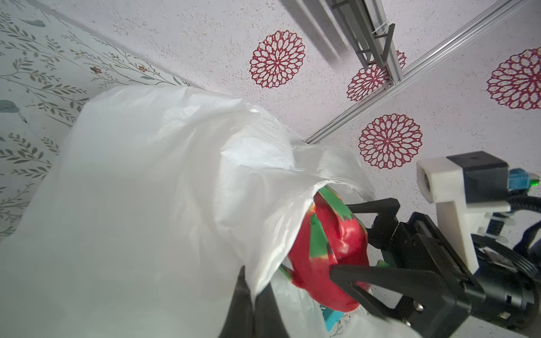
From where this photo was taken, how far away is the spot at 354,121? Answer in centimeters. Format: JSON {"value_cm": 85.4}
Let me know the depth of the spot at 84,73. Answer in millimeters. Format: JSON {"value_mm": 316}
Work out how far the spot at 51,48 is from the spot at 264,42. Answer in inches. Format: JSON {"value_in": 17.0}
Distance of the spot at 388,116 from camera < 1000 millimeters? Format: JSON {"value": true}
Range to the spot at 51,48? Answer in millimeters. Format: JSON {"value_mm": 298}
